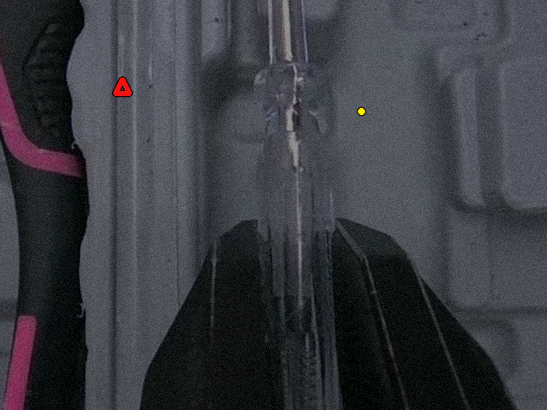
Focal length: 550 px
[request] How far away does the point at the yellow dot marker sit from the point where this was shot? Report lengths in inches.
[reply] 4.8
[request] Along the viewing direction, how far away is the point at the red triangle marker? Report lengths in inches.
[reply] 4.0
